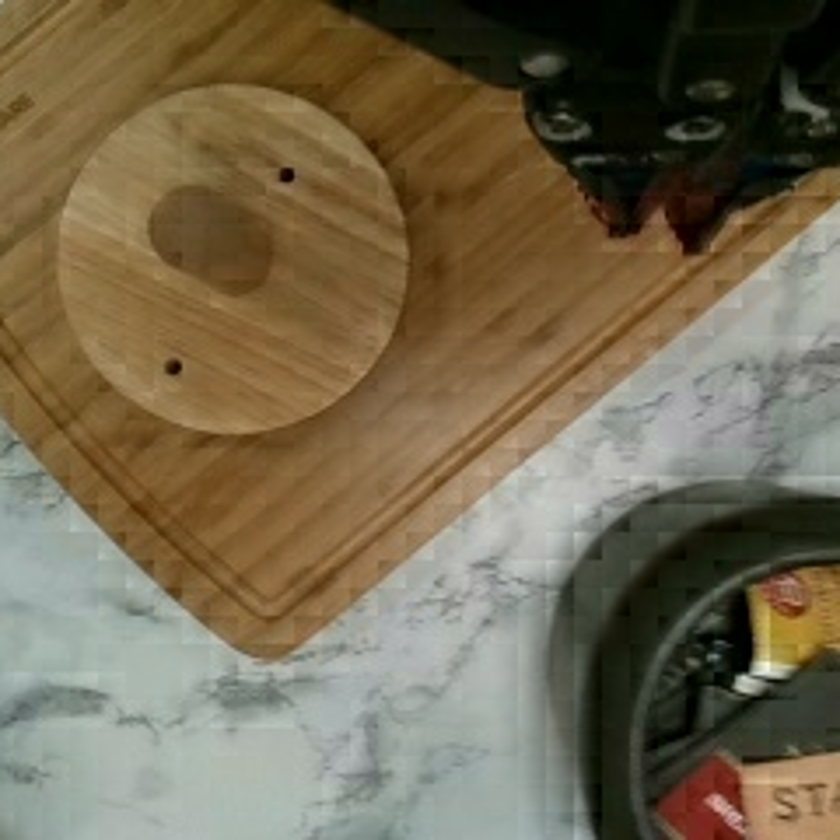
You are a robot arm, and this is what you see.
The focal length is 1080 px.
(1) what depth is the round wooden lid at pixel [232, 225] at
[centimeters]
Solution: Close to 44.0 cm.
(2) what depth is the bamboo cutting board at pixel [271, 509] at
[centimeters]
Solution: Close to 46.1 cm.
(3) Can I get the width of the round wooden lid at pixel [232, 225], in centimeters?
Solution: The round wooden lid at pixel [232, 225]: about 14.1 cm.
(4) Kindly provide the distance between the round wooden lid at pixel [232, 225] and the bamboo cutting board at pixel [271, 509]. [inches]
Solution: They're about 4.7 in apart.
